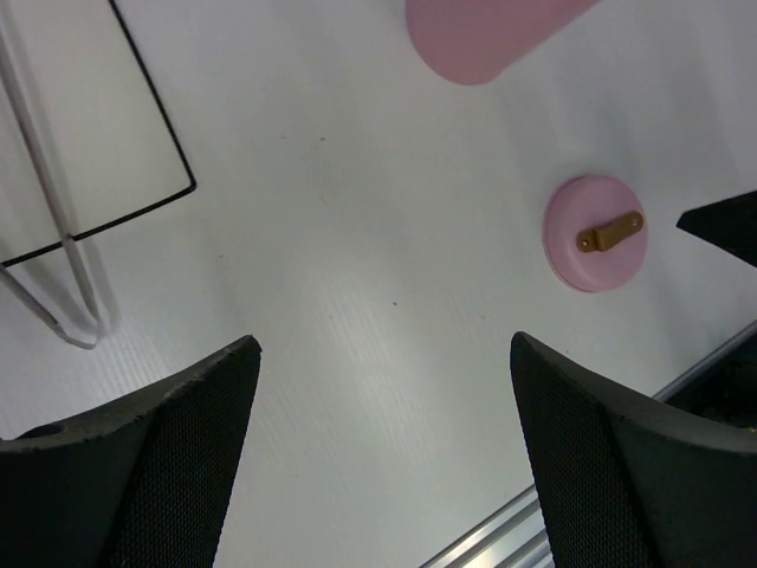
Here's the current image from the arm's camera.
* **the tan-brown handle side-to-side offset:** Right by 18.8cm
